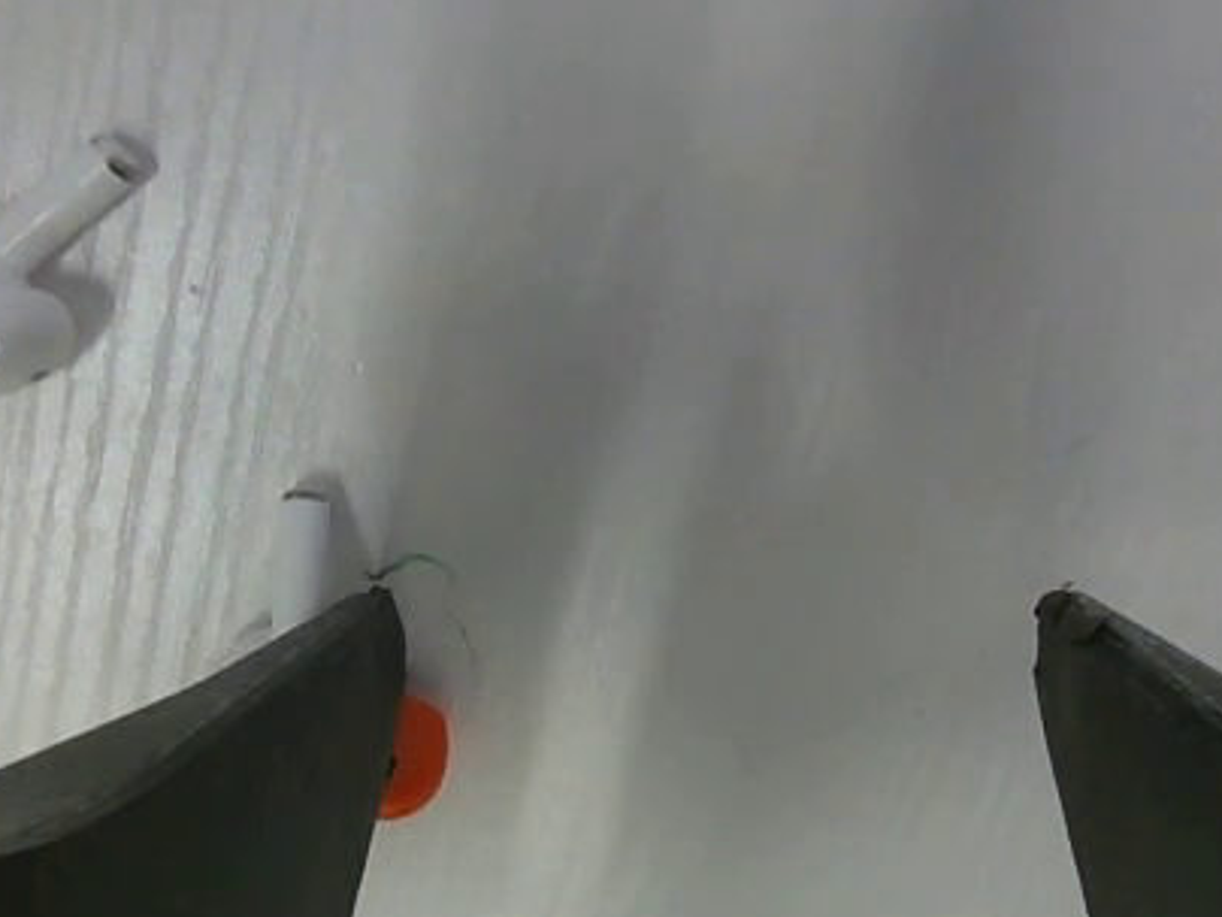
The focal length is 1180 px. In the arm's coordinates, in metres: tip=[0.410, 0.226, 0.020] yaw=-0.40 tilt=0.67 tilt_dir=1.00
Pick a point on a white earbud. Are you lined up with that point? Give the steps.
White earbud: pixel (22, 285)
Where the gripper would land if lowered vertically: (709, 594)
Gap right in the picture: about -0.078 m
Gap up in the picture: about 0.042 m
Picture right, in the arm's axes = (cos(yaw), sin(yaw)) = (cos(-0.40), sin(-0.40)) = (0.921, -0.389)
Picture up, in the arm's axes = (-sin(yaw), cos(yaw)) = (0.389, 0.921)
Move = gap right * picture right + gap up * picture up = -0.078 * (0.921, -0.389) + 0.042 * (0.389, 0.921) = (-0.055, 0.069) m
New position = tip + move = (0.410, 0.226) + (-0.055, 0.069) = (0.355, 0.295) m
Length of the move = sqrt((-0.055)^2 + 0.069^2) = 0.088 m
Lined up (within 0.02 m)? 0.088 >= 0.02, so no
